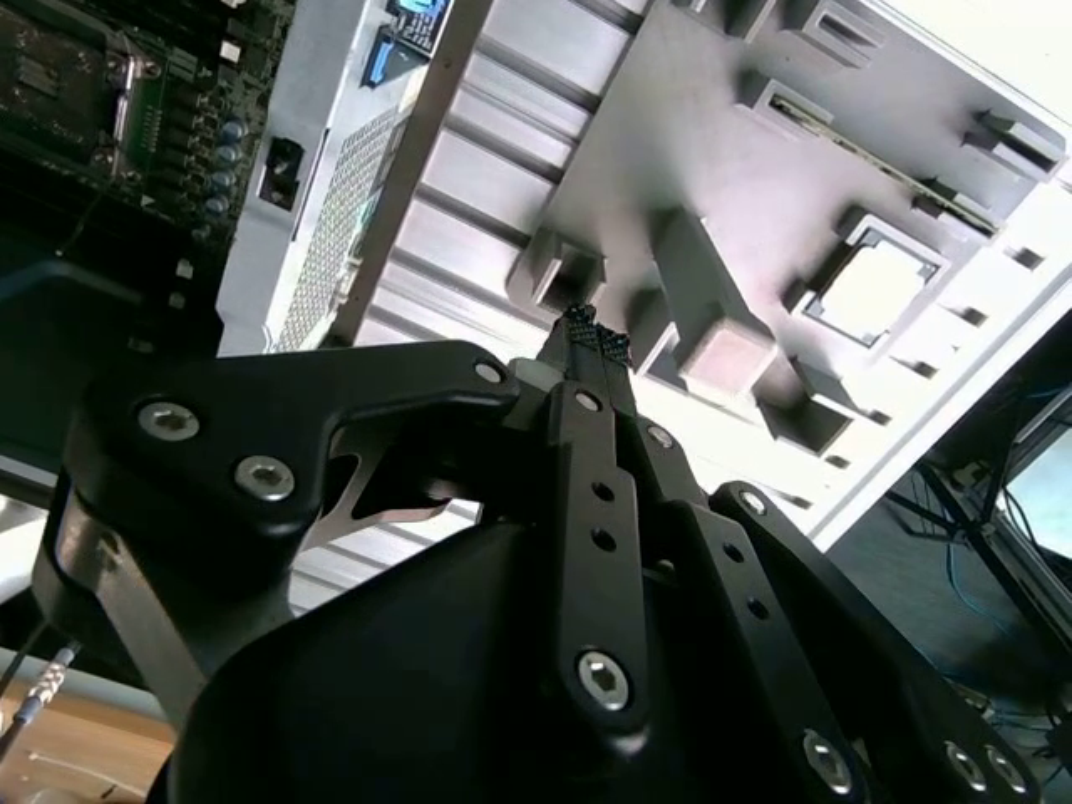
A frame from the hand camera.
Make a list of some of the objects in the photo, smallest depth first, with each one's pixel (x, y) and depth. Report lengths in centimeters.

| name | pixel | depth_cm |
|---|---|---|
| gray rectangular block | [724, 347] | 23.7 |
| green circuit board | [91, 94] | 31.5 |

